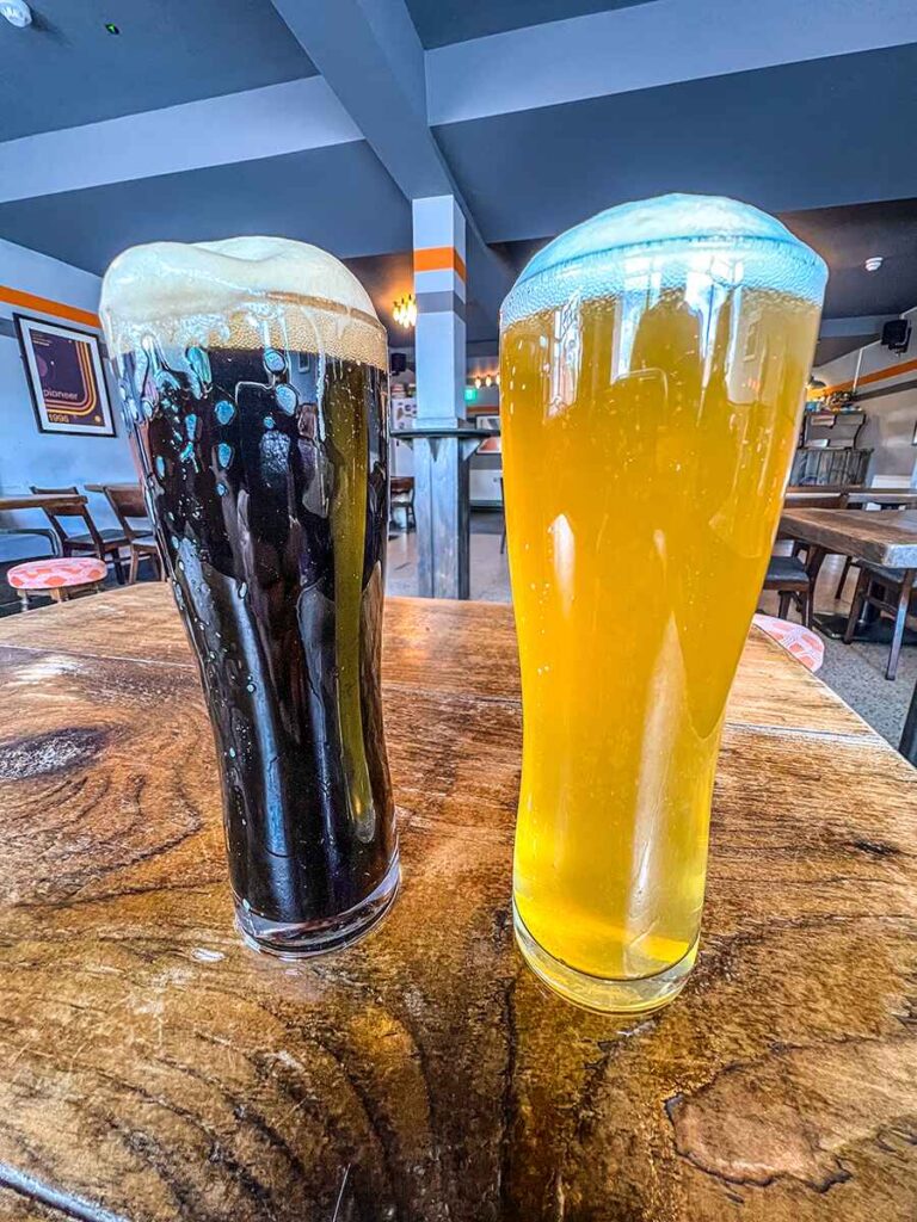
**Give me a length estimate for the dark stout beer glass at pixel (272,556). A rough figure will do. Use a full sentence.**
The true length of the dark stout beer glass at pixel (272,556), not its pixel size, is 20 centimeters.

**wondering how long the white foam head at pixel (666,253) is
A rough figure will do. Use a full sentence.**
Taking its longest dimension, the white foam head at pixel (666,253) measures about 7 centimeters.

